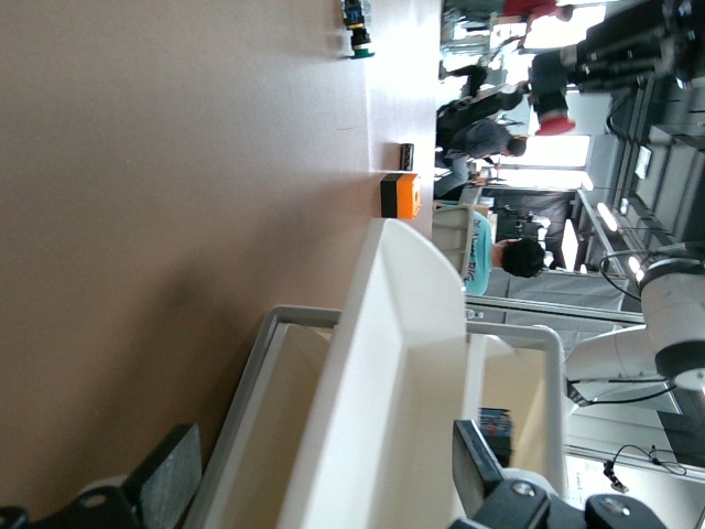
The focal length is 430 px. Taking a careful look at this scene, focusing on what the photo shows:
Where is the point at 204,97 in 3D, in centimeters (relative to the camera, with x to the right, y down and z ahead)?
(-11.7, -13.3, 32.8)

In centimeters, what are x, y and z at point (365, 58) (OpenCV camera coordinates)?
(1.5, -34.3, 69.3)

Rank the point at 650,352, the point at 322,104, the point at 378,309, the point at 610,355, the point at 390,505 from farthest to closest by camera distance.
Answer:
the point at 610,355 > the point at 650,352 > the point at 322,104 > the point at 390,505 > the point at 378,309

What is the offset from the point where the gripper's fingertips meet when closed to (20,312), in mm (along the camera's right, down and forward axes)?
(-158, -41, 48)

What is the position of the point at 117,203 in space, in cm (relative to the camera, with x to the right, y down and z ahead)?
(-14.7, -4.1, 26.2)

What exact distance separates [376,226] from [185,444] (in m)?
0.217

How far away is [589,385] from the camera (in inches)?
26.56

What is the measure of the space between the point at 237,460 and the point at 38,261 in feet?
0.788

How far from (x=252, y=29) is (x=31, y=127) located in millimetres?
235

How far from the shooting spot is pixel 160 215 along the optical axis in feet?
0.973

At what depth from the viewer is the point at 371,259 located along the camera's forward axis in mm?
300

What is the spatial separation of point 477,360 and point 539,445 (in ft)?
0.269

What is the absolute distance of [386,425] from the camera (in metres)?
0.351

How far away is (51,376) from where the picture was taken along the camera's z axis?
231 millimetres

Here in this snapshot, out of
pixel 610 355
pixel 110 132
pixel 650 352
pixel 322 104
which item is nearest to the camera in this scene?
pixel 110 132

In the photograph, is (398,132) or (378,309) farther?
(398,132)

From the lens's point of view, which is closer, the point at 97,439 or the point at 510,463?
the point at 97,439

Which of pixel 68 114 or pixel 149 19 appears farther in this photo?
pixel 149 19

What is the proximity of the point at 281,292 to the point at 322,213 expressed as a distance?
143mm

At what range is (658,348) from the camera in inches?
21.79

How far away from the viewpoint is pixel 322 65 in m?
0.532

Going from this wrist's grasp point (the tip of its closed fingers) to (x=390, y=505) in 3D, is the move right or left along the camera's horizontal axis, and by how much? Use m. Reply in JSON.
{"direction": "right", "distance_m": 0.039}

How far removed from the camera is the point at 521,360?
1.310 feet

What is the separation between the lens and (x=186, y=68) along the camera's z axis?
0.307 meters

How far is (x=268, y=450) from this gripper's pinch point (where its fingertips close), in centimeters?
26.2

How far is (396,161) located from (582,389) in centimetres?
59.0

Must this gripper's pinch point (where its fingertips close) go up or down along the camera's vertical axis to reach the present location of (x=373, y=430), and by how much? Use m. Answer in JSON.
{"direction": "down", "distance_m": 0.060}
